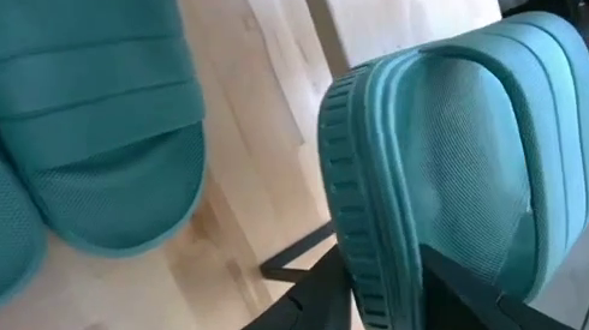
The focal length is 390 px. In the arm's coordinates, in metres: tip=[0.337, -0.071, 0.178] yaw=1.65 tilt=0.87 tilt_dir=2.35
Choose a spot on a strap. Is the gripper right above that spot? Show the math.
Strap: pixel (55, 139)
Where the gripper would land: (173, 255)
Gap right in the picture ≈ -0.068 m
Gap up in the picture ≈ 0.053 m
Picture right, in the arm's axes = (cos(yaw), sin(yaw)) = (cos(1.65), sin(1.65)) = (-0.079, 0.997)
Picture up, in the arm's axes = (-sin(yaw), cos(yaw)) = (-0.997, -0.079)
Move = gap right × picture right + gap up × picture up = -0.068 × (-0.079, 0.997) + 0.053 × (-0.997, -0.079) = (-0.047, -0.072) m
Target = tip + move = (0.337, -0.071) + (-0.047, -0.072) = (0.290, -0.143) m
Distance to move = √((-0.047)² + (-0.072)²) = 0.086 m
Lined up (within 0.02 m)? 0.086 ≥ 0.02, so no
